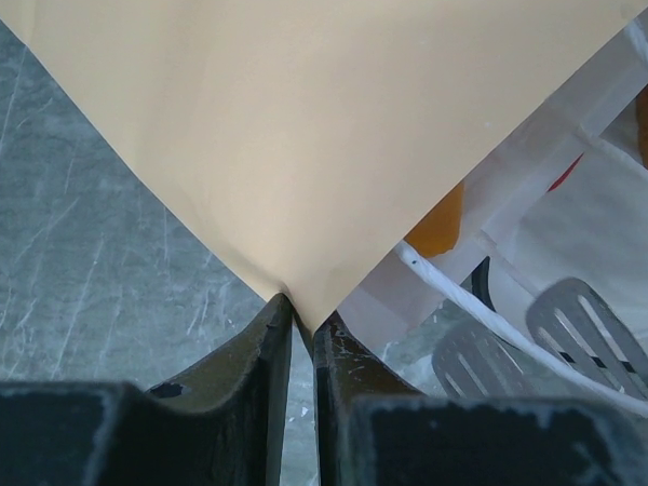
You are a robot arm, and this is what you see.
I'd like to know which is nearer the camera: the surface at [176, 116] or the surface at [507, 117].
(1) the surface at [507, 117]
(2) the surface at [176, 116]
(1) the surface at [507, 117]

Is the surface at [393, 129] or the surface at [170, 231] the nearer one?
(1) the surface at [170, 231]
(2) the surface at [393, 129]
(2) the surface at [393, 129]

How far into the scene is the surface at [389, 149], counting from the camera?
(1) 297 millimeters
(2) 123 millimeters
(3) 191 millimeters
(2) 123 millimeters

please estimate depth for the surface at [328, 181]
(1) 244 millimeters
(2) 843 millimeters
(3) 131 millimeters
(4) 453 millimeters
(3) 131 millimeters

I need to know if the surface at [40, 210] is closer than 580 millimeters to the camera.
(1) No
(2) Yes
(2) Yes

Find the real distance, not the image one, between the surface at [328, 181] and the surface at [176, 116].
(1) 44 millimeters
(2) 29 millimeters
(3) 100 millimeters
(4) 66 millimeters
(4) 66 millimeters

